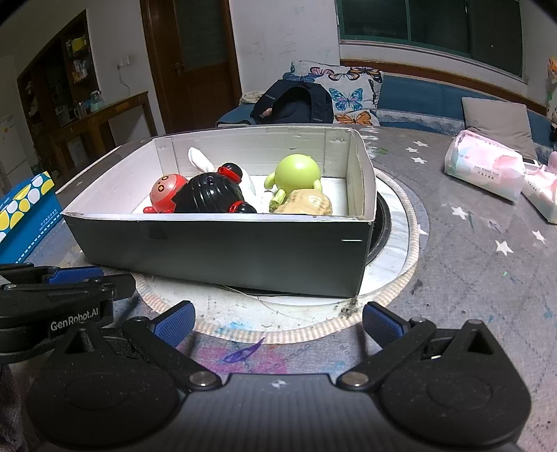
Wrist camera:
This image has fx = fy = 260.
When you look at this picture and think about how far things are from the camera, which would you say is nearer, point (280, 143) or point (104, 127)?
Point (280, 143), it seems.
What is the Euclidean distance between point (89, 152) and point (104, 127)? [metres]
About 0.94m, straight-line.
Can you tell me whether point (89, 152) or point (384, 182) is closer to the camera?
Point (384, 182), it seems.
When you look at this photo, can you tell me which of the two, point (77, 251) or point (377, 30), is positioned farther away from the camera that took it?
It's point (377, 30).
camera to point (436, 80) distance pls
[metres]
1.48m from the camera.
Any idea how far point (77, 251) is from point (384, 182)? [metres]
0.41m or so.
Distance between point (377, 30) and point (436, 80) please
[metres]
My estimate is 0.79m.
